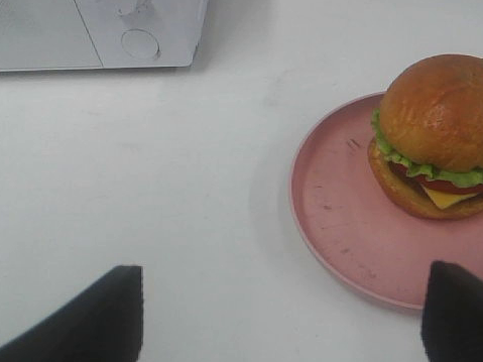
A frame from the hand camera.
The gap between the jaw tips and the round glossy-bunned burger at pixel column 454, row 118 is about 24.6 cm.
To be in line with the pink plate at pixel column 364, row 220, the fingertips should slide 6.9 cm right.
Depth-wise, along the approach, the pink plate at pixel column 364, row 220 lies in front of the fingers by 25.3 cm.
